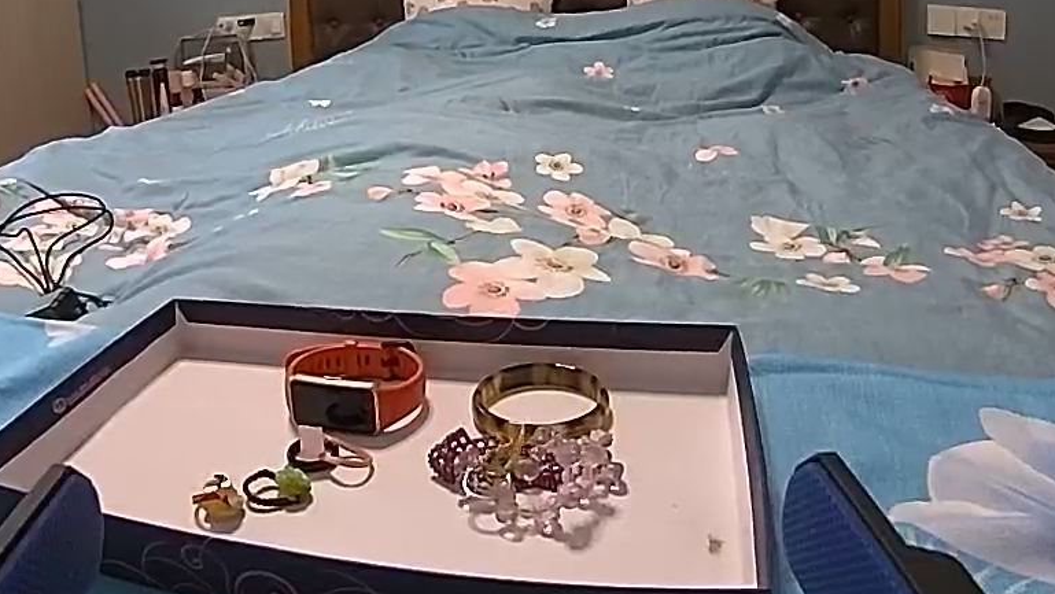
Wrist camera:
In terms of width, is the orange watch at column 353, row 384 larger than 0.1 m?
No.

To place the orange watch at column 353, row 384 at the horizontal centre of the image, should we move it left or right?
right

